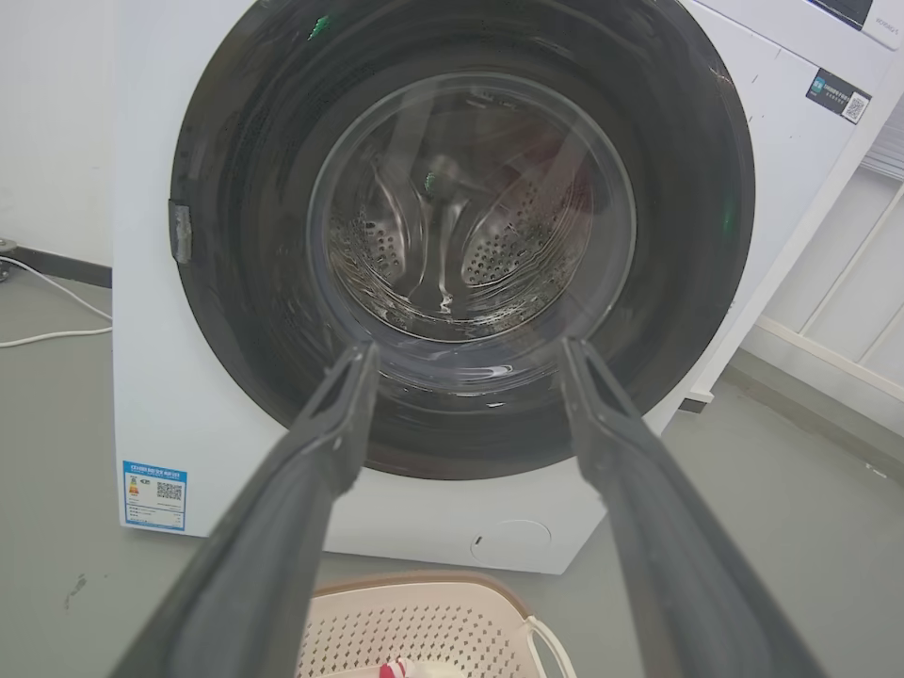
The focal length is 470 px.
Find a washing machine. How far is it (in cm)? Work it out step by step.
Pixel: (453, 180)
Edge pixels: (114, 286), (756, 286)
Size in the image = 756 - 114 = 642 px
True size ≈ 62.1 cm
Depth = focal length * true size / size in the image = 470 * 62.1 / 642 = 45.5 cm
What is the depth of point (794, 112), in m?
0.405
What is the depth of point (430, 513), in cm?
59.8
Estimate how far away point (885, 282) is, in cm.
154.4
